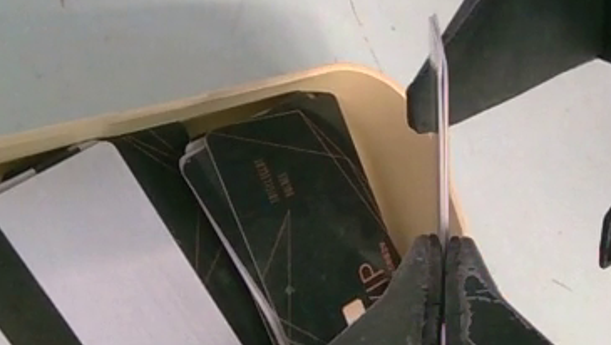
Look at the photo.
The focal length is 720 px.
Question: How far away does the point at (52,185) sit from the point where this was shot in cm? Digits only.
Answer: 20.2

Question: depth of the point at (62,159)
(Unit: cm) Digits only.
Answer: 20.5

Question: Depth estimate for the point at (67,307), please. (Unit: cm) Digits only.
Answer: 19.8

